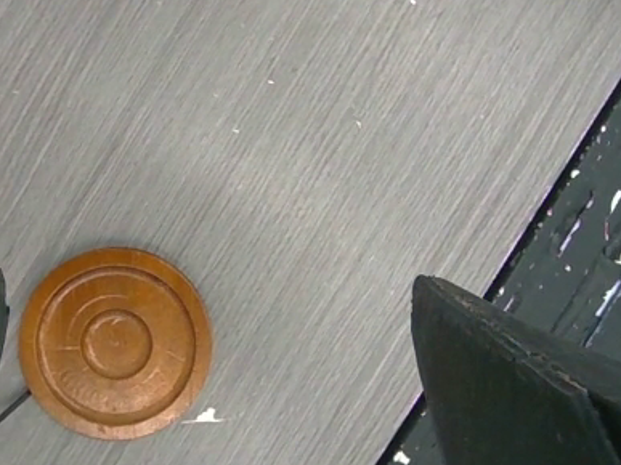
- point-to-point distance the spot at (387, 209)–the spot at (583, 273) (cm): 12.3
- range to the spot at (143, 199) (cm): 39.2
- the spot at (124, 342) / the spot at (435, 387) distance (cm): 28.5
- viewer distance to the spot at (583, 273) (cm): 43.4
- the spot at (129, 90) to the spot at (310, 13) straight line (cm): 11.4
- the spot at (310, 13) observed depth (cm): 40.0
